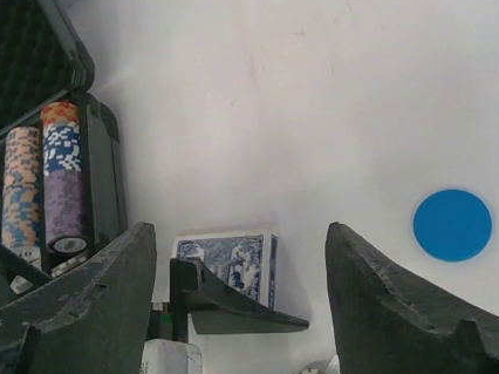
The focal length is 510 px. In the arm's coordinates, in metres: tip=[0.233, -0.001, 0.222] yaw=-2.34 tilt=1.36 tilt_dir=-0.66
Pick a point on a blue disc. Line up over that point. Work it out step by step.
Blue disc: pixel (453, 223)
Spot straight below the gripper: (401, 329)
Offset right in the picture: about 0.044 m
Offset up in the picture: about 0.067 m
Picture right, in the arm's axes = (cos(yaw), sin(yaw)) = (cos(-2.34), sin(-2.34)) = (-0.696, -0.718)
Picture up, in the arm's axes = (-sin(yaw), cos(yaw)) = (0.718, -0.696)
Move = offset right * picture right + offset up * picture up = 0.044 * (-0.696, -0.718) + 0.067 * (0.718, -0.696) = (0.017, -0.078) m
Goal = tip + move = (0.233, -0.001) + (0.017, -0.078) = (0.250, -0.079) m
Length of the move = sqrt(0.017^2 + (-0.078)^2) = 0.080 m
Lined up before moving (within 0.02 m)? 0.080 >= 0.02, so no
